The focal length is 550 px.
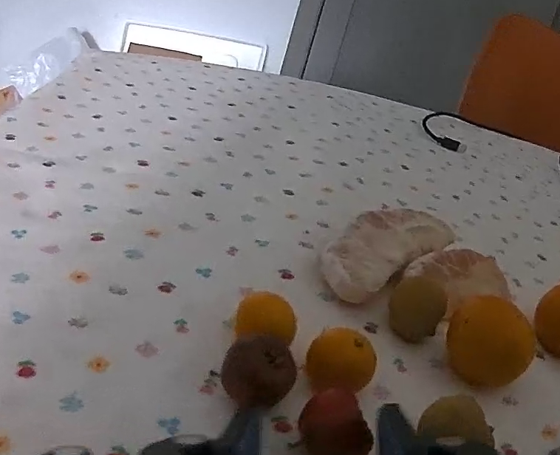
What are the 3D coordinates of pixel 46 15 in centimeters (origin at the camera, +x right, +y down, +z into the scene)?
(-77.5, -71.0, 161.1)

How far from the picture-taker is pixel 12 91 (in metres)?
1.524

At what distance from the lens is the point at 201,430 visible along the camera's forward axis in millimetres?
168

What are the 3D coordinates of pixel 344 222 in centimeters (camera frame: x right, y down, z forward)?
(3.7, -0.3, 31.5)

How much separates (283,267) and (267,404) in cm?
9.4

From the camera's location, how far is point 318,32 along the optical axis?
1684 millimetres

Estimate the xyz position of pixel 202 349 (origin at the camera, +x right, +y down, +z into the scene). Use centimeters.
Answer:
(-2.9, 4.5, 20.1)

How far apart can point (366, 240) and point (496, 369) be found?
9.3cm

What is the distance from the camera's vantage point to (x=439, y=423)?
0.168 m

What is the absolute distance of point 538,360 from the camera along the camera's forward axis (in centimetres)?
24.0

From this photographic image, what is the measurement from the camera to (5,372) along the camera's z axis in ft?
0.545

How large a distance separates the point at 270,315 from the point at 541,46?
0.791 meters

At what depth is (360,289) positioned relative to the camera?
0.238 metres

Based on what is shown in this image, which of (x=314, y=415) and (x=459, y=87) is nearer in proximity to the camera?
(x=314, y=415)

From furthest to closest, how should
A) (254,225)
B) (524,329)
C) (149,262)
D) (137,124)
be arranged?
(137,124)
(254,225)
(149,262)
(524,329)

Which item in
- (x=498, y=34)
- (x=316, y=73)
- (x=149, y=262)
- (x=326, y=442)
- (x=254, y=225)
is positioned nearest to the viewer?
(x=326, y=442)

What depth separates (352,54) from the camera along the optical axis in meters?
1.723

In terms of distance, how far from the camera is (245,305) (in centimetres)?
20.0

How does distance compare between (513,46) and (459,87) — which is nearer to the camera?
(513,46)

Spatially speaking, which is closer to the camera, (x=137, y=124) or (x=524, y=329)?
(x=524, y=329)

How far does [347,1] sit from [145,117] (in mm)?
1434

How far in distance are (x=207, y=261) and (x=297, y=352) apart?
66 millimetres

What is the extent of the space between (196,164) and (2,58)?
66.60 inches
